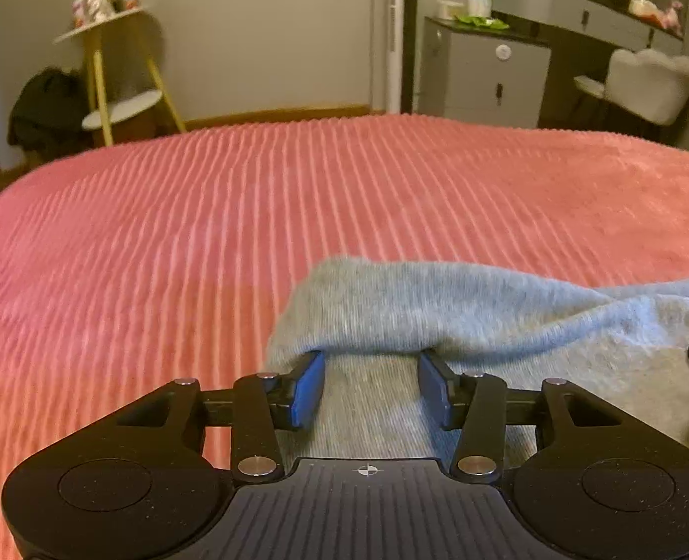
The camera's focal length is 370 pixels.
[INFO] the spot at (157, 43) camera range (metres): 1.274
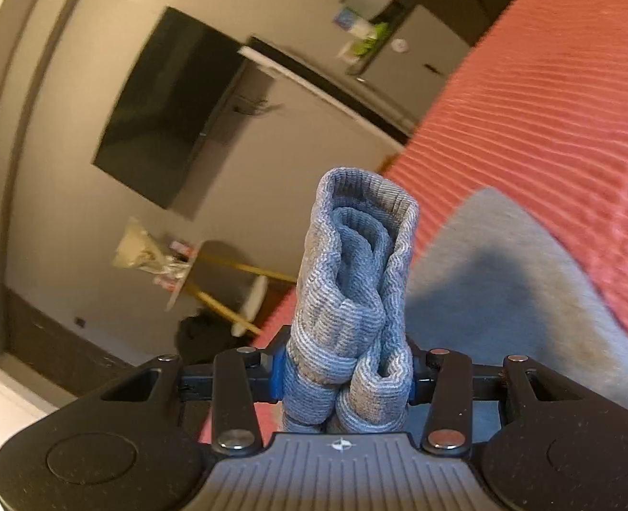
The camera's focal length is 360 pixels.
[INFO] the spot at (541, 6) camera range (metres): 0.351
